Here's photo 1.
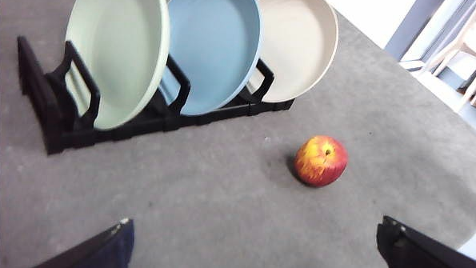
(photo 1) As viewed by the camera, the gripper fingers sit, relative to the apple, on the left.
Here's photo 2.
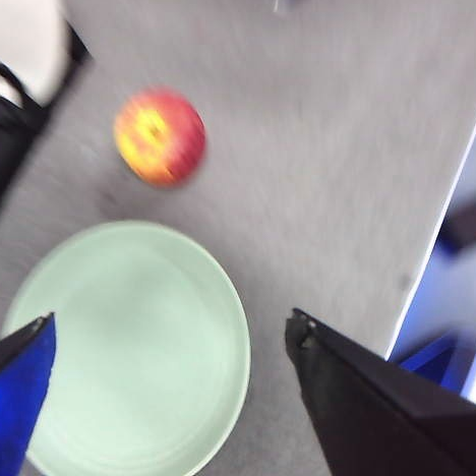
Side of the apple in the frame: left.
